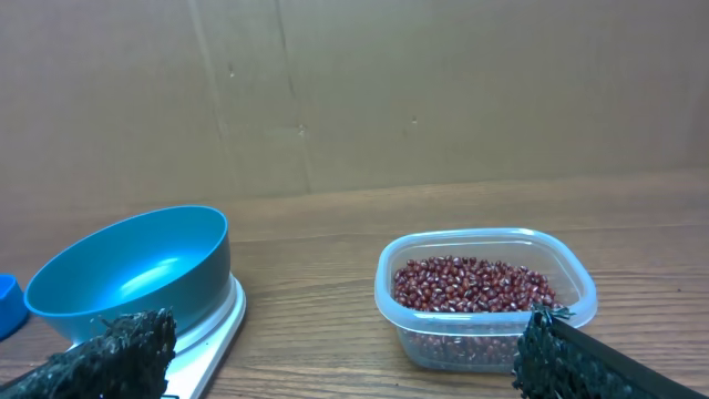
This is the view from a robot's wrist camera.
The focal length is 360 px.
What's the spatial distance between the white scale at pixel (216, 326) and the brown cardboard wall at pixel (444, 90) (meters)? 0.454 m
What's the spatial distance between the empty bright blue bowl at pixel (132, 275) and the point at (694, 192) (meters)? 0.721 m
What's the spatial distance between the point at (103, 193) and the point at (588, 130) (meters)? 0.885 m
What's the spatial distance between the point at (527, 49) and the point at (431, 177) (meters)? 0.239 m
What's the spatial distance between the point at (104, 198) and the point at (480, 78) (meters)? 0.738 m
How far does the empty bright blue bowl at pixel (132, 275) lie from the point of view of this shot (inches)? 15.2 in
